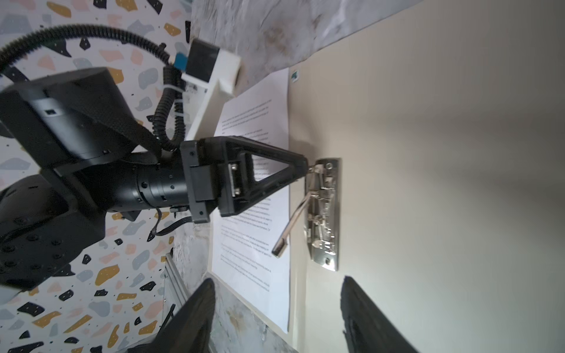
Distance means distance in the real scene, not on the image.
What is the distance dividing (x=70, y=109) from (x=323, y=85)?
206mm

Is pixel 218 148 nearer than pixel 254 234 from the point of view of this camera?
Yes

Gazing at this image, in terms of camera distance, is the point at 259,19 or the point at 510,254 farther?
the point at 259,19

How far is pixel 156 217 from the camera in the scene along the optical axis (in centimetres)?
61.8

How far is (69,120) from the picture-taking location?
5.44 inches

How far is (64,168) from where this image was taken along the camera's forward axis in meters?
0.15

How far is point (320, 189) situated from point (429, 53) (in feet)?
0.43

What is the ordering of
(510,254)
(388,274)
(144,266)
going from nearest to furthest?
(510,254) → (388,274) → (144,266)

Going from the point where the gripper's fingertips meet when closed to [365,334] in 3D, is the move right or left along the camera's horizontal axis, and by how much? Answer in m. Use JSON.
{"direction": "right", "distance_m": 0.031}

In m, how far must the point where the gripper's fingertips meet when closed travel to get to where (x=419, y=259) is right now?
0.11

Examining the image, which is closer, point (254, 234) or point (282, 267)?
point (282, 267)

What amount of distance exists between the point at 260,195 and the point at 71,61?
575 millimetres

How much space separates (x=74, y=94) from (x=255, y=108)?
195 mm

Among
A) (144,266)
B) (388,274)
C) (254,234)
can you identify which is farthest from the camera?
(144,266)

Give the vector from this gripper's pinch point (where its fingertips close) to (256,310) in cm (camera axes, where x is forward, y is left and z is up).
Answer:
(18.9, 3.0, -13.1)

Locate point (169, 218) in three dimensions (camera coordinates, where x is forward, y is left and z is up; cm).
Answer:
(64.1, 35.3, -13.3)

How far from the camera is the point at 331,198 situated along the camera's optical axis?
193 millimetres

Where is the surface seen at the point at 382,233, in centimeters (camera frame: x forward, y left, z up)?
(15.9, -8.3, -4.4)

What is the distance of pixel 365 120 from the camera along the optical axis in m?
0.17

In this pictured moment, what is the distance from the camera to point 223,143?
16.4cm

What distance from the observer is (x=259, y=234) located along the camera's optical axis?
0.28 m

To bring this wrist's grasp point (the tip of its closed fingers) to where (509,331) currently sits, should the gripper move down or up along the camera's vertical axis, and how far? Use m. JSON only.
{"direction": "down", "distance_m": 0.031}

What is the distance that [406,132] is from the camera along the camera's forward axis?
14.9 cm

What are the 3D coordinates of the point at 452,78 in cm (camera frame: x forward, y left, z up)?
(13.0, -11.4, 5.9)

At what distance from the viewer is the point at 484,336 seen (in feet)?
0.38

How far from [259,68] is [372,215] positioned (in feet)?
0.79

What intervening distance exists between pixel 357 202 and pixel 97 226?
0.749ft
